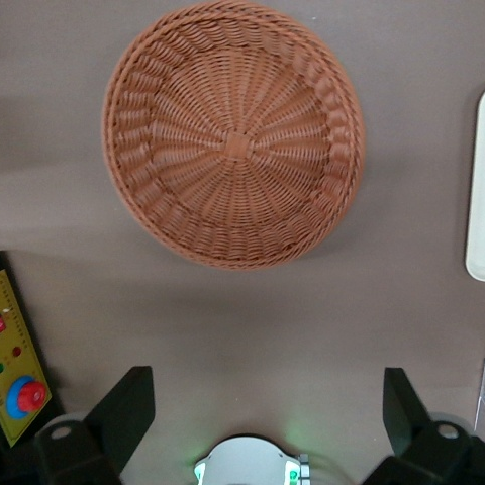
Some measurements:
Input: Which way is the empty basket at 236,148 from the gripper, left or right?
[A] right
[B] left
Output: [B] left
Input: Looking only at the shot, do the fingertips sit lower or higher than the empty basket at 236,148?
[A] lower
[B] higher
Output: [A] lower
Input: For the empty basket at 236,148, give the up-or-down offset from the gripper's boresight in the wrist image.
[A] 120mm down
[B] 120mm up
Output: [B] 120mm up
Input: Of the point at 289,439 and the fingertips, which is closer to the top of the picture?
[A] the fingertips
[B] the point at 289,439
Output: [A] the fingertips
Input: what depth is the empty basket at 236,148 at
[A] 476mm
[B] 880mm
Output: [A] 476mm
